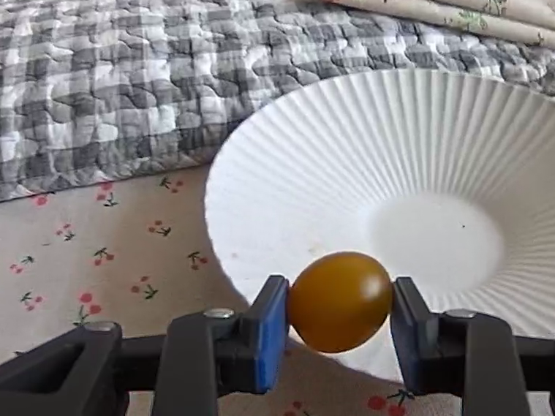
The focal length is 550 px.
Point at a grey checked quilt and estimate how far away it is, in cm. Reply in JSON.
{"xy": [106, 53], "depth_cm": 31.8}
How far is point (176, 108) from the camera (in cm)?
31.2
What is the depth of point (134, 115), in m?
0.303
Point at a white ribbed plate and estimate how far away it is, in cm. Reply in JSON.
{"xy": [484, 192], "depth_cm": 29.1}
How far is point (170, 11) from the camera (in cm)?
36.5
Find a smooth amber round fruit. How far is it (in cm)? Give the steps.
Position in the image: (341, 297)
Endpoints: (302, 339), (378, 262)
Span in the image = √((378 − 302)² + (339 − 262)²) = 108 px
Real span ≈ 2.9 cm
Depth = focal length × real span ÷ span in the image = 550 × 2.9 ÷ 108 = 14.8 cm
